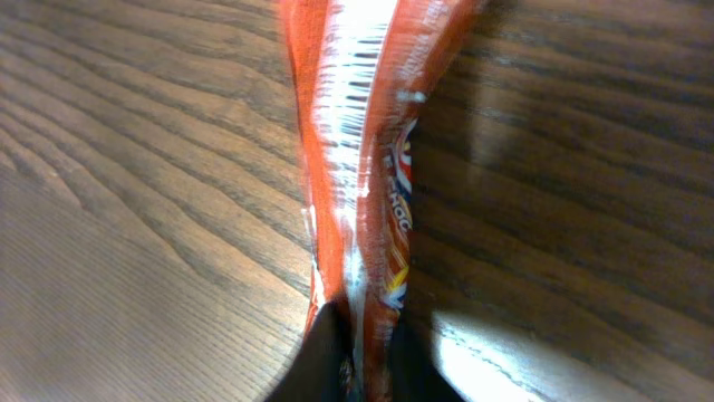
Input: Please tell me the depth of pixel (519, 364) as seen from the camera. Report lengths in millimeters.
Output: It's roughly 92 mm from the lens.
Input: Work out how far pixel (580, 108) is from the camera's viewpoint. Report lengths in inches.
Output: Maybe 3.1 in.
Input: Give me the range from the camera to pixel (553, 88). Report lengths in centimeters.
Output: Around 8.0 cm.
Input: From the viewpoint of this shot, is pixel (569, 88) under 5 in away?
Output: Yes
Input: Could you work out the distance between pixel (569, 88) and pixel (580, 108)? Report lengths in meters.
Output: Estimated: 0.005 m.
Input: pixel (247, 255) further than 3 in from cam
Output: Yes
